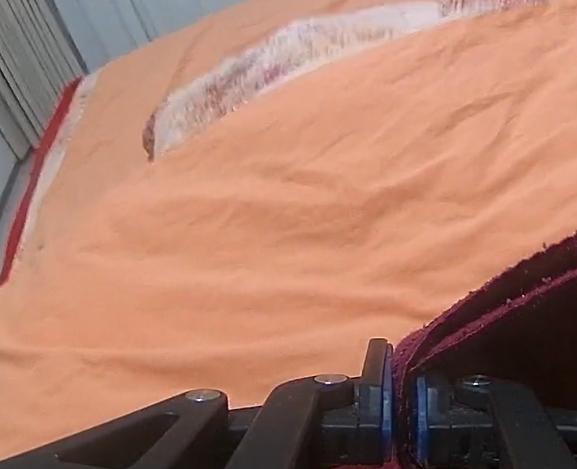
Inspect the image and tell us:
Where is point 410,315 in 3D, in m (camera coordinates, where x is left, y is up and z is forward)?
(-0.090, -0.060, 0.431)

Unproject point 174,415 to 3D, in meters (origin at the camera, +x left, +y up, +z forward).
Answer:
(0.020, -0.030, 0.096)

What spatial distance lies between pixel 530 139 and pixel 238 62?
37.1 cm

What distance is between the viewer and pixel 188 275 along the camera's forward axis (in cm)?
50.0

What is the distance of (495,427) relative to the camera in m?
0.090

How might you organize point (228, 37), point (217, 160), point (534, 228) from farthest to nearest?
point (228, 37), point (217, 160), point (534, 228)

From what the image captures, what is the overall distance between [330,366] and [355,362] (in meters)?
0.018

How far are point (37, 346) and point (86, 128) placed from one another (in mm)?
773

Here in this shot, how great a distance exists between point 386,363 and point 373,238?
14.17 inches

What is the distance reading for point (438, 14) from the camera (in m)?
0.685

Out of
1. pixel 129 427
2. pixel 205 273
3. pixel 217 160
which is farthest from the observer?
pixel 217 160

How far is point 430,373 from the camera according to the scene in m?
0.121

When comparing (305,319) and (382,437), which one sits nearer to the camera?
(382,437)

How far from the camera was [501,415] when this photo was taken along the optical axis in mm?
90

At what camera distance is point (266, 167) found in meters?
0.550

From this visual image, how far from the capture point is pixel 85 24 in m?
2.396

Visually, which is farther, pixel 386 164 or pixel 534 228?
pixel 386 164

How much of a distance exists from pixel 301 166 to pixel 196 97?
24.5 cm

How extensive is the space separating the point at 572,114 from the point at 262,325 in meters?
0.344

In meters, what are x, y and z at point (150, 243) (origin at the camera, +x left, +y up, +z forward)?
(0.128, -0.009, 0.535)

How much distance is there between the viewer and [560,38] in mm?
589

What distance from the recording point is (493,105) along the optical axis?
0.528 m

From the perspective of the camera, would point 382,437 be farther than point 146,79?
No
